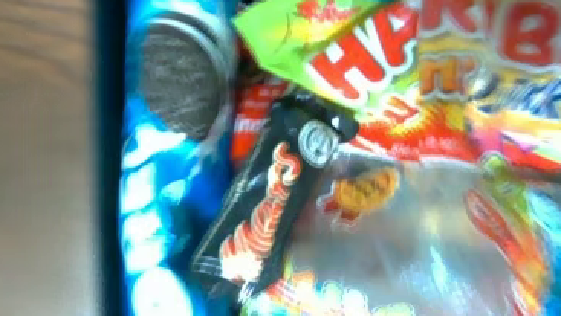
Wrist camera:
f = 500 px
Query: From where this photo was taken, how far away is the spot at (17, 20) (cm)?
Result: Roughly 25.8 cm
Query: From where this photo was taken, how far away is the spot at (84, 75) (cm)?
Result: Roughly 25.8 cm
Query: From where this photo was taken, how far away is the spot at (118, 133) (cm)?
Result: Roughly 18.7 cm
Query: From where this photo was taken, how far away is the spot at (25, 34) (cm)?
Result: Roughly 25.8 cm
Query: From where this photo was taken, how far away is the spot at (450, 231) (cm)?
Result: Roughly 16.1 cm
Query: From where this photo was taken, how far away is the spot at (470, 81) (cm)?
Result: Roughly 15.7 cm
